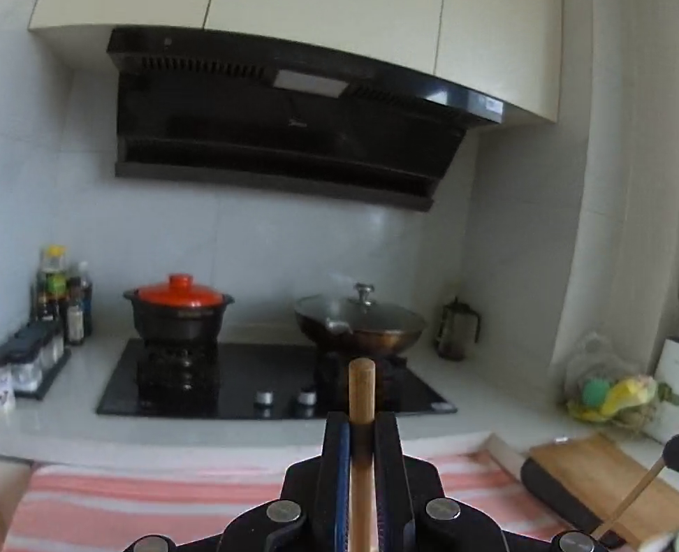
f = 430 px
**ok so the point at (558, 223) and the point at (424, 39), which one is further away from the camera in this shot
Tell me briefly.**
I think the point at (558, 223).

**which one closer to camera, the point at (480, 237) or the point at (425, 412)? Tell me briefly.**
The point at (425, 412) is in front.

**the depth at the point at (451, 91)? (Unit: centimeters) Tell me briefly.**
It's roughly 90.8 centimetres from the lens.

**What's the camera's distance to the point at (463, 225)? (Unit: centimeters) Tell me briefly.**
I'd say 140.3 centimetres.

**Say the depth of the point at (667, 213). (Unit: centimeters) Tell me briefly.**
Somewhere near 84.3 centimetres.

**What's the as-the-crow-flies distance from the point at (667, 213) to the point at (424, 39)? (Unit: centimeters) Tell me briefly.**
I'd say 72.3 centimetres.

